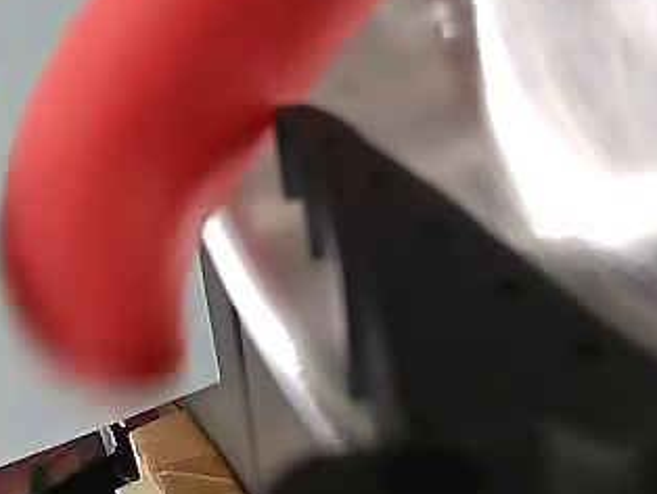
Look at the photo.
How long would a straight line from the surface at (513,11) to the surface at (570,82) be?
A: 0.5 in
B: 1.0 in
B
The surface at (415,109) from the surface at (635,99), distance?
A: 5.6 in
B: 2.7 in
B
Taking 20 in as the threshold, is the surface at (363,82) beyond it from the camera?
A: No
B: Yes
A
I'm trying to tell which is farther from the camera, the surface at (415,109) or the surface at (635,99).
A: the surface at (635,99)
B: the surface at (415,109)
B
